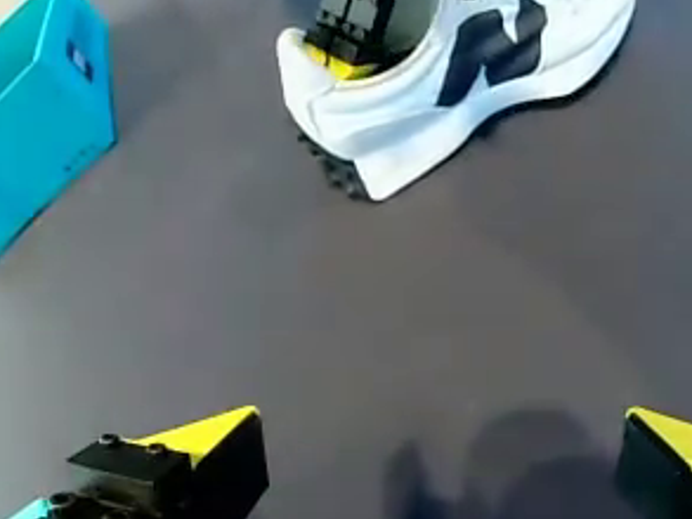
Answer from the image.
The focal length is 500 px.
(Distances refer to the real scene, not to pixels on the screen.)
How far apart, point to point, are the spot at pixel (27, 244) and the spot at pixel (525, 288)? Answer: 21.1 inches
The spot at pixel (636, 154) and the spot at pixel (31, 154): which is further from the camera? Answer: The spot at pixel (31, 154)
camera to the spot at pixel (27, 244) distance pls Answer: 19.8 inches
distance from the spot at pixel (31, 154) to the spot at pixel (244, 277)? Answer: 12.6 inches
